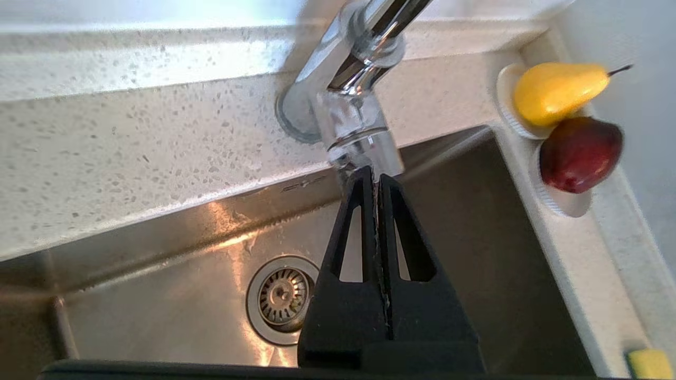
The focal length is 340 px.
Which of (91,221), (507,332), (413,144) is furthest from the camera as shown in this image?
(507,332)

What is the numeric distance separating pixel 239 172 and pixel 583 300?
438 millimetres

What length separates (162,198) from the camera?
0.24m

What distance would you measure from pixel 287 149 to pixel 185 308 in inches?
10.08

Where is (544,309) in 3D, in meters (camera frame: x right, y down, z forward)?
(0.275, 0.154, 0.457)

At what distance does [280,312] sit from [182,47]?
0.35 m

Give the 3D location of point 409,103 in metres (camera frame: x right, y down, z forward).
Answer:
(0.077, -0.101, 0.382)

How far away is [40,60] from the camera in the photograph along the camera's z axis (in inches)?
7.78

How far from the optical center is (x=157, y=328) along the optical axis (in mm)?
396

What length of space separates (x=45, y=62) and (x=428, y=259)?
24.3cm

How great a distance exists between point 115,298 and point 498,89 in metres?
0.54

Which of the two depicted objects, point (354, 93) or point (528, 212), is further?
point (528, 212)

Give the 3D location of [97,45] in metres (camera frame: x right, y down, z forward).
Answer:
(-0.145, -0.089, 0.204)

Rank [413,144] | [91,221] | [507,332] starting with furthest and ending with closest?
1. [507,332]
2. [413,144]
3. [91,221]

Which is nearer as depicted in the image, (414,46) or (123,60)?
(123,60)

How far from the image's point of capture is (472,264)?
0.54m

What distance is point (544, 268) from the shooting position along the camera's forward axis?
44.6 cm

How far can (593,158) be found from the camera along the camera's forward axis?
39.4 cm

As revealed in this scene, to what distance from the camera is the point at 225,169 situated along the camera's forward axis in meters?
0.27

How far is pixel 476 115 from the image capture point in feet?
1.42

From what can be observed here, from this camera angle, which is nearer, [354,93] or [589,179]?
[354,93]

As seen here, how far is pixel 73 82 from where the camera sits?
22.2cm

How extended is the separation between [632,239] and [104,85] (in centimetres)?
60.2
